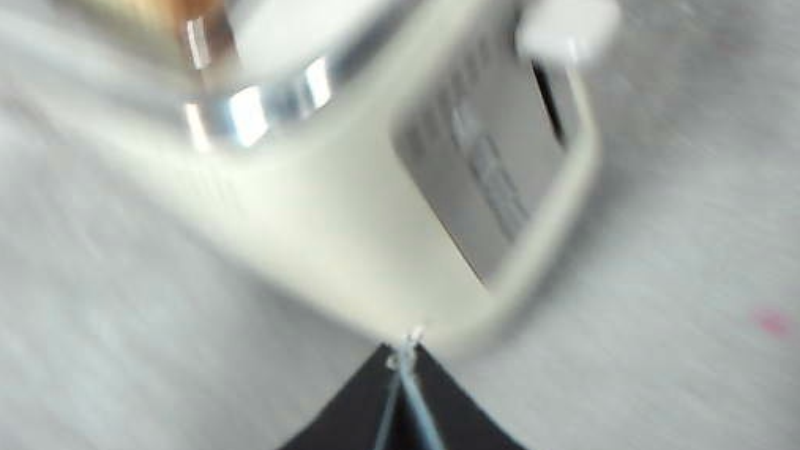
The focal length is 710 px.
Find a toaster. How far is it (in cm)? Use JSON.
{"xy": [388, 150], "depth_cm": 21.3}
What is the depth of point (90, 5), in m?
0.237
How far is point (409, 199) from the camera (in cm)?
23.1
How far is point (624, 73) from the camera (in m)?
0.380
